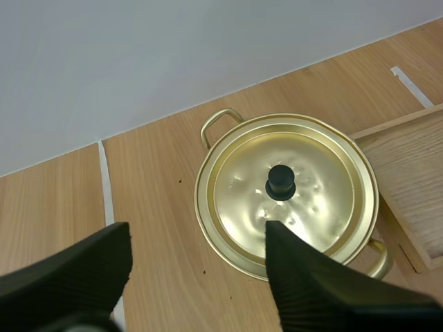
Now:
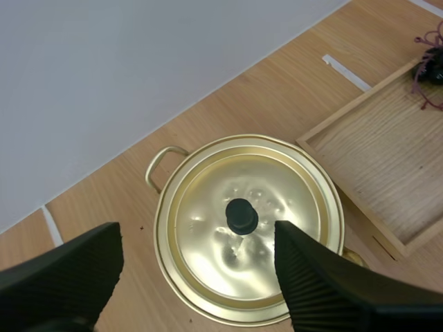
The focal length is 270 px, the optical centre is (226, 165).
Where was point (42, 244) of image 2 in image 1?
[91, 174]
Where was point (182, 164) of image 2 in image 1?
[236, 128]
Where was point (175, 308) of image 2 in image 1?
[193, 258]
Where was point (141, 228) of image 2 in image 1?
[180, 181]
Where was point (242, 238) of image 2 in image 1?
[276, 203]
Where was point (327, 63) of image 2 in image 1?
[395, 74]
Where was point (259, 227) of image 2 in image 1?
[293, 198]
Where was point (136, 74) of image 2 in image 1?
[213, 40]
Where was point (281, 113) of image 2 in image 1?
[336, 110]
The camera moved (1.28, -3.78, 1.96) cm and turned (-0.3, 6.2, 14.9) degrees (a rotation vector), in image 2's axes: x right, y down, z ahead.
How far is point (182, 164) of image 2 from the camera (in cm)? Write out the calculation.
Same point in image 1: (236, 128)
Lens distortion: small
Corrected for the turn = (236, 128) rotated by (0.3, -6.2, -14.9) degrees = (197, 129)
Shift in y = 129 - 164 = -35 px
Pixels from centre = 129 - 165 = -36 px
Depth = (focal length · move down - pixels from centre · move ahead) / shift = (270 · (-3.78) - (-36) · 1.96) / (-35) = (-1020.6 - (-70.56)) / (-35) = -950.04 / (-35) = 27.1 cm
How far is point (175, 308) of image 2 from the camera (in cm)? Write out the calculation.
Same point in image 1: (193, 258)
Lens distortion: small
Corrected for the turn = (193, 258) rotated by (0.3, -6.2, -14.9) degrees = (189, 267)
Shift in y = 267 - 308 = -41 px
Pixels from centre = 267 - 165 = 102 px
Depth = (focal length · move down - pixels from centre · move ahead) / shift = (270 · (-3.78) - 102 · 1.96) / (-41) = (-1020.6 - 199.92) / (-41) = -1220.52 / (-41) = 29.8 cm
